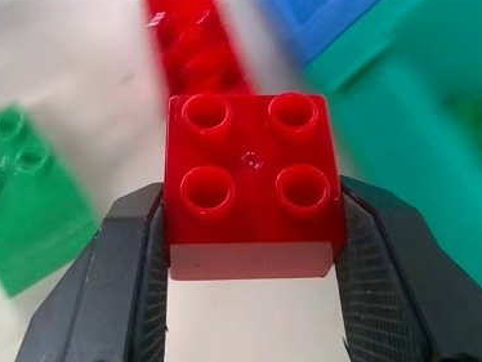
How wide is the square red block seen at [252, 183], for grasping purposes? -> 3.2 centimeters
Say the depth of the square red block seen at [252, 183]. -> 9.2 centimeters
